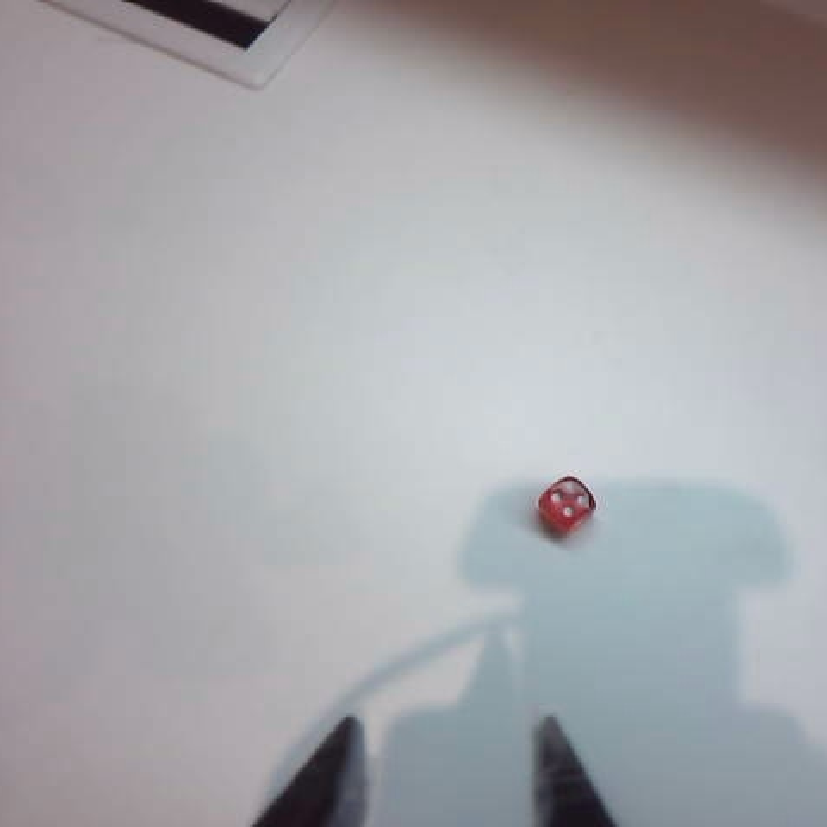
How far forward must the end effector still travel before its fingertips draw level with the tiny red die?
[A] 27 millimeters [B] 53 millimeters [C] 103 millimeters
[C] 103 millimeters
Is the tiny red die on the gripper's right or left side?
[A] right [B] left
[A] right
